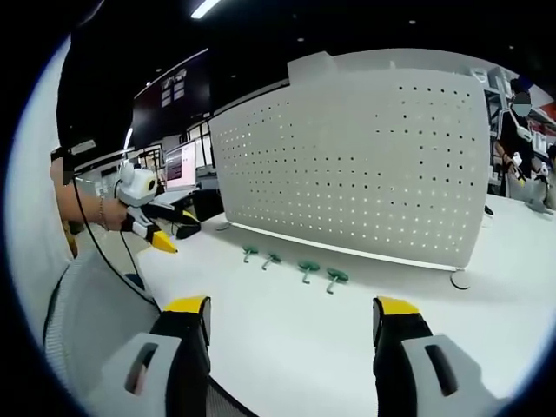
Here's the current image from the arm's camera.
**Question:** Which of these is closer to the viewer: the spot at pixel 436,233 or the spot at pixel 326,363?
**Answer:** The spot at pixel 326,363.

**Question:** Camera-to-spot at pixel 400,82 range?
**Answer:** 207 mm.

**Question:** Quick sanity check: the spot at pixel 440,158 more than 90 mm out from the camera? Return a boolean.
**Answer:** True

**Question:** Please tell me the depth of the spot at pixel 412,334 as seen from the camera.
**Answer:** 55 mm.

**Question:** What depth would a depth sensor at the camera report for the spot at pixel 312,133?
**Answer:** 343 mm.

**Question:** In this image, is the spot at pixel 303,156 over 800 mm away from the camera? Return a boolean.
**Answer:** False

